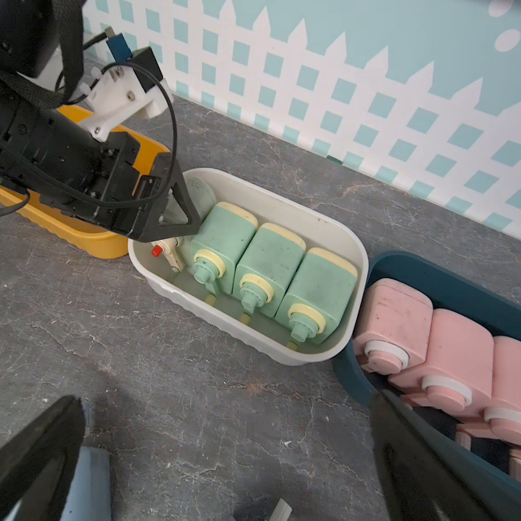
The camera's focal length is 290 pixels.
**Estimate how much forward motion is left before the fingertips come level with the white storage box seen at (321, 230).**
27.0 cm

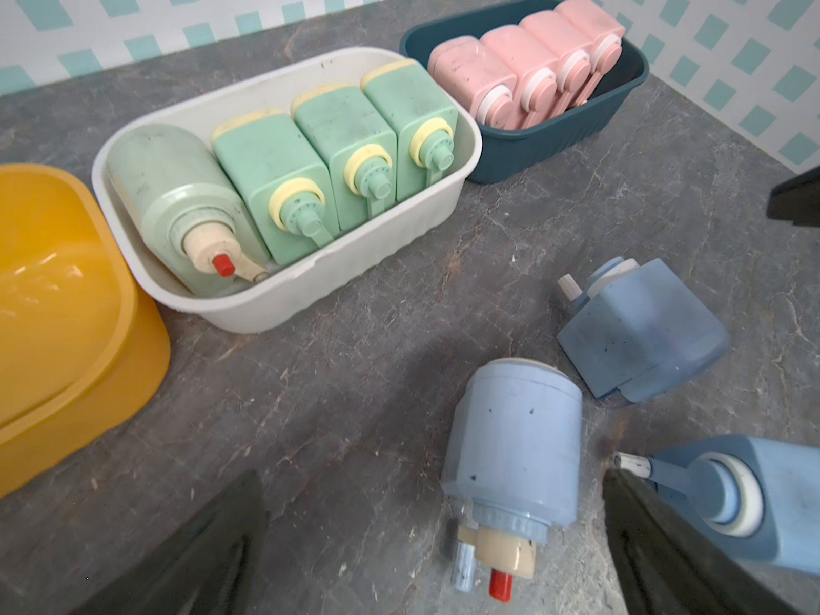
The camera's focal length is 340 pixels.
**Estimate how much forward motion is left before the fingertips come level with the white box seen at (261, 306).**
11.2 cm

